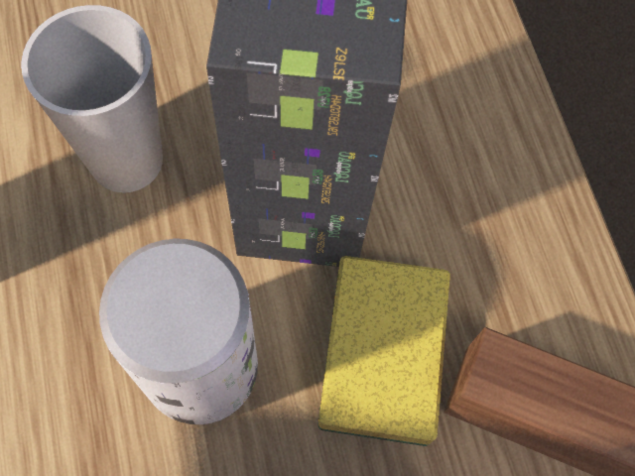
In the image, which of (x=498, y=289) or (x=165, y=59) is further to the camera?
(x=165, y=59)

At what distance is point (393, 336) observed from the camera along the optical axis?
0.456 metres

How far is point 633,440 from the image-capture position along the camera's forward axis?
0.415 metres

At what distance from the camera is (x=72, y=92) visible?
1.535ft

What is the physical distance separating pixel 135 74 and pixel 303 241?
0.134 m

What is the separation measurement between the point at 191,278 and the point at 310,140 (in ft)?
0.261

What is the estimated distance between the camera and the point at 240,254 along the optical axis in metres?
0.494

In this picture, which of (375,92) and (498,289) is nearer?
(375,92)

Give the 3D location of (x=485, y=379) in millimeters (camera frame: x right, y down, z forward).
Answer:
(85, 71, 423)

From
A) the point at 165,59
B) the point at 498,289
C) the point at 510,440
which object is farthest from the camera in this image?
the point at 165,59

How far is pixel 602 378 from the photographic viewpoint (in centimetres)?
42.5

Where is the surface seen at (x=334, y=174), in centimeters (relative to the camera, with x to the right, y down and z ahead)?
(0.8, -2.9, 38.0)

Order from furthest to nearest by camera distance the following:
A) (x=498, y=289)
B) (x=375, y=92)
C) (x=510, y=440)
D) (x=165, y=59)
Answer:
(x=165, y=59), (x=498, y=289), (x=510, y=440), (x=375, y=92)

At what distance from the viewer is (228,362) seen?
36.0 cm

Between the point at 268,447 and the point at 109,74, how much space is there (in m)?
0.230

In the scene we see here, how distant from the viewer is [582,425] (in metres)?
0.416

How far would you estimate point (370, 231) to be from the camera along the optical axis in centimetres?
50.6

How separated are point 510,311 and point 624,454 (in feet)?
0.351

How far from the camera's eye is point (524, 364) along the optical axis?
1.400 ft

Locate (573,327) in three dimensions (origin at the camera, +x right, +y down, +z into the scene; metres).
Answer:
(0.148, 0.052, 0.488)

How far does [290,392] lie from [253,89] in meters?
0.208

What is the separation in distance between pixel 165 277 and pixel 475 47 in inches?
11.69
